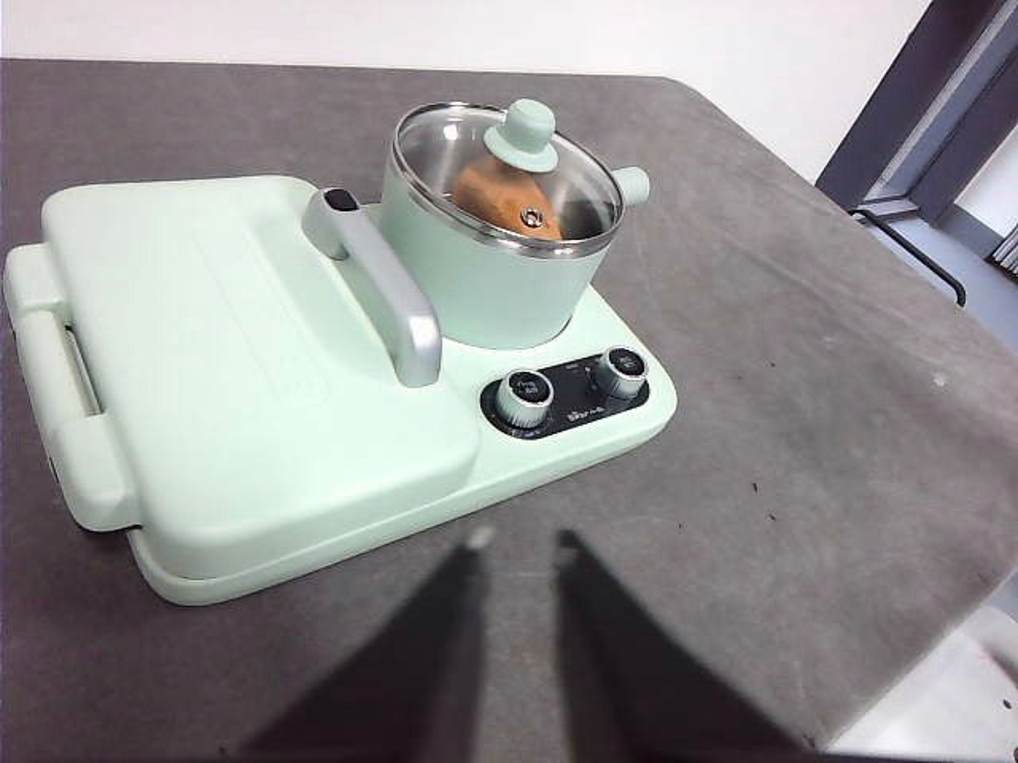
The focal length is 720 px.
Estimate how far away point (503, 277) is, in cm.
43.6
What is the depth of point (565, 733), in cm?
38.2
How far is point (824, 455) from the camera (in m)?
0.61
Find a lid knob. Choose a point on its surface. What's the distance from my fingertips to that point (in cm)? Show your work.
Where the fingertips would meet: at (526, 555), depth ≈ 12.3 cm
Lid knob: at (520, 142), depth ≈ 44.5 cm
Ahead = object depth - fingertip depth = 44.5 - 12.3 = 32.2 cm
Right of the fingertips ≈ -0.1 cm
Down from the fingertips ≈ -17.8 cm
Straight-line distance = √(ahead² + right² + down²) = √(32.2² + (-0.1)² + (-17.8)²) = 36.8 cm
